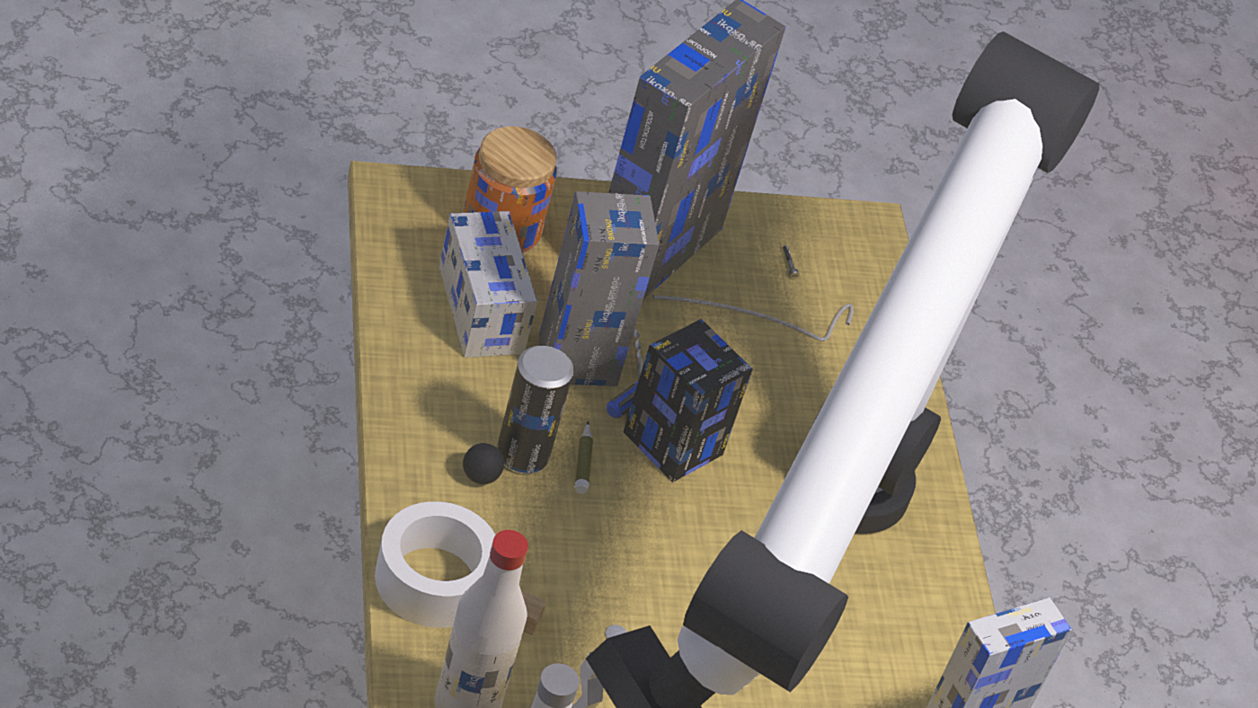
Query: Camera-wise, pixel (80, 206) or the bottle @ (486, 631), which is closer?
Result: bottle @ (486, 631)
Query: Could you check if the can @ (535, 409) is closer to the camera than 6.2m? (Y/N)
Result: Y
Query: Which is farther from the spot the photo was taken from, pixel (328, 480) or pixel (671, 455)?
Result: pixel (328, 480)
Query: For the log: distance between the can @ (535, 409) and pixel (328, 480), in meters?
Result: 0.90
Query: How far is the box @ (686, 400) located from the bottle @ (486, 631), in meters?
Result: 0.38
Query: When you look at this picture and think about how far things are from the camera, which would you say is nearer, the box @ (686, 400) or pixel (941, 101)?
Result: box @ (686, 400)
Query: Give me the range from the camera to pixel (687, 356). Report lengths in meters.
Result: 2.56
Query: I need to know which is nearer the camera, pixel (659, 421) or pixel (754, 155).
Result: pixel (659, 421)
